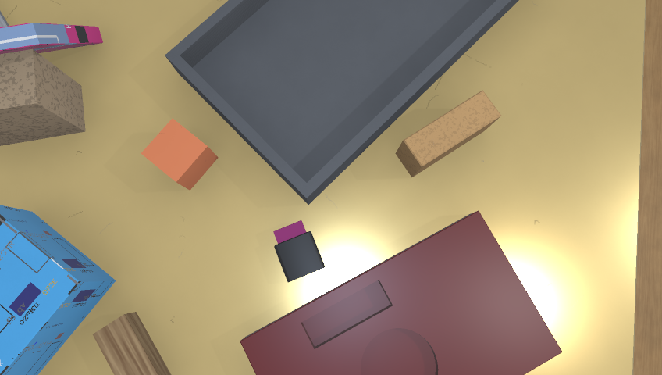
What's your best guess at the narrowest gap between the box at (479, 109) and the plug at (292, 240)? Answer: 8.6 cm.
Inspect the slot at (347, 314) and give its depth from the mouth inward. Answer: 1.1 cm.
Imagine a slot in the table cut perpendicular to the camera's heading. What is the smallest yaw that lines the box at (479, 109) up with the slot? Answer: 33 deg.
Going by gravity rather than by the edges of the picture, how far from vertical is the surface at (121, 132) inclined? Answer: 90 deg.
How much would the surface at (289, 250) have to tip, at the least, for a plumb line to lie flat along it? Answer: 90 deg.
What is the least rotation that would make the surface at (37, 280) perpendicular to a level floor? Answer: 90 deg.
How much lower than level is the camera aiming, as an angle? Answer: 80 deg.
